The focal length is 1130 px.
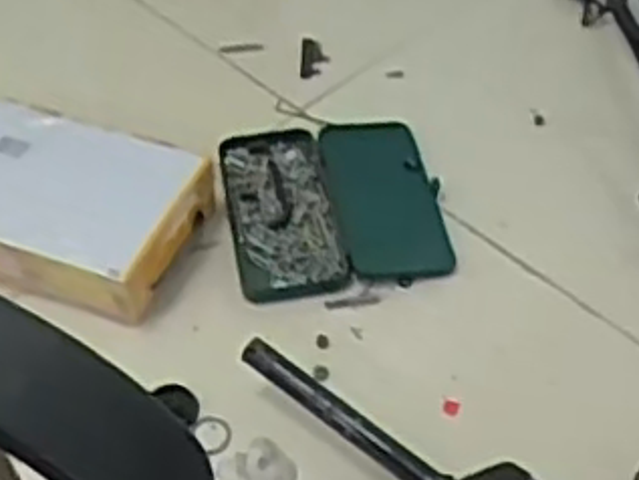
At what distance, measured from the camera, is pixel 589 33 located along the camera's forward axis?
1.521 metres

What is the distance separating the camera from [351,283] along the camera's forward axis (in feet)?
4.074

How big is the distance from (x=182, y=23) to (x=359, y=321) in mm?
543

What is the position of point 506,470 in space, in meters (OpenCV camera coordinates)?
(0.174, 0.214, 1.050)

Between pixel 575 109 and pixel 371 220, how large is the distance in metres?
0.343

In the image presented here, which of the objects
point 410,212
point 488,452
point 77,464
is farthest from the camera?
point 410,212

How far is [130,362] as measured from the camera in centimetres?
118.6

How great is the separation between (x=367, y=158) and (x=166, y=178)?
0.860ft

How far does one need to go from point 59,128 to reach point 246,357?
14.78 inches

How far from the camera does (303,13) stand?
1584 millimetres

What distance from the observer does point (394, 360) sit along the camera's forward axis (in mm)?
1190

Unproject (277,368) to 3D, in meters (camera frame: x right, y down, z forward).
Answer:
(-0.041, 0.124, 1.095)

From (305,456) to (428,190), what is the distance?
0.379 meters

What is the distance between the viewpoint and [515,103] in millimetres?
1437

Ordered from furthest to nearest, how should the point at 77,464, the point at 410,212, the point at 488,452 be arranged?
1. the point at 410,212
2. the point at 488,452
3. the point at 77,464

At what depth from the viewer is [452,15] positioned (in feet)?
5.023

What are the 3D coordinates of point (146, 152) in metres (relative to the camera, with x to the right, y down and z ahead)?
(-0.193, -0.098, 1.253)

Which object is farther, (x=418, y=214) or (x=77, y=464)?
(x=418, y=214)

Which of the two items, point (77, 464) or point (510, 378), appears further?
point (510, 378)

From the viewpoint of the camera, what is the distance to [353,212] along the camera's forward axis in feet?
4.269

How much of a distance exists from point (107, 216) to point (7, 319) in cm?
85.7

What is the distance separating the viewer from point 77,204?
124.7cm

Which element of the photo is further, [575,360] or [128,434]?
[575,360]
